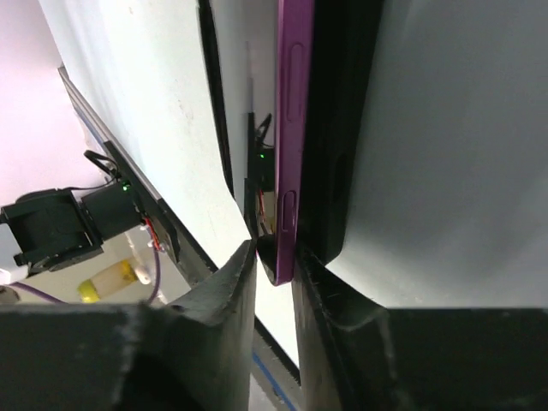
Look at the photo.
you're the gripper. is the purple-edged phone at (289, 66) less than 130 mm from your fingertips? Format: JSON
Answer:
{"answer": true}
